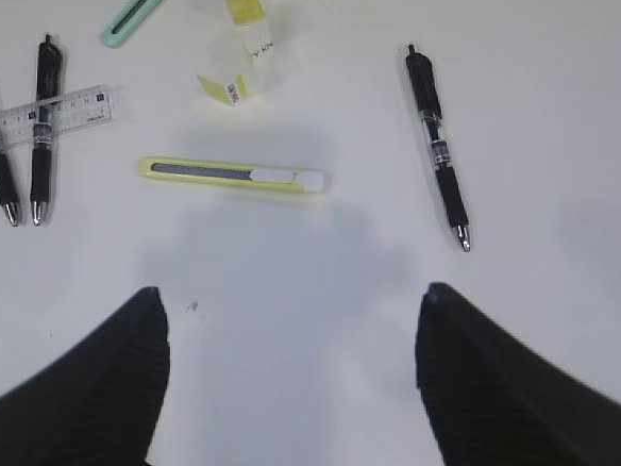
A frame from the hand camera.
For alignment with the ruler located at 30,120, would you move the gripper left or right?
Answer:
left
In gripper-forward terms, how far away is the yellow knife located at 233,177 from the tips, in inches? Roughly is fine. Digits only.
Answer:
9
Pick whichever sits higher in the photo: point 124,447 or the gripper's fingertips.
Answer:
the gripper's fingertips
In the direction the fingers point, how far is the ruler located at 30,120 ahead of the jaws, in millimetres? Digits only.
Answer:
263
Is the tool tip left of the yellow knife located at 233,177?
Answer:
no
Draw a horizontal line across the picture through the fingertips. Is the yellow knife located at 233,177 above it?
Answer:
yes
